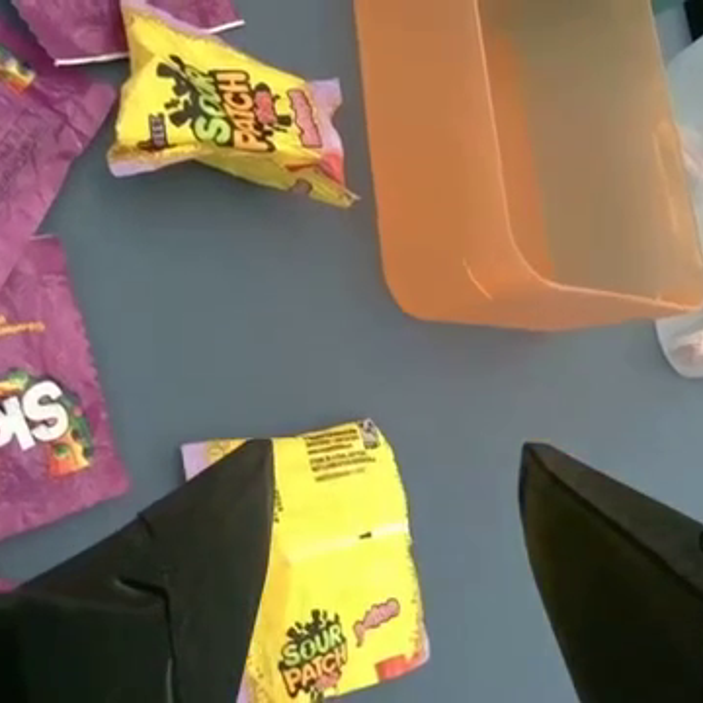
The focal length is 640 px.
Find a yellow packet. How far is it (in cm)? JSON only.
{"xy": [215, 108], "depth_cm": 18.6}
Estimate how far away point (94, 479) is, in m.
0.166
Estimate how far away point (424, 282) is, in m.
0.226
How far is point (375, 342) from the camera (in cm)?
23.6
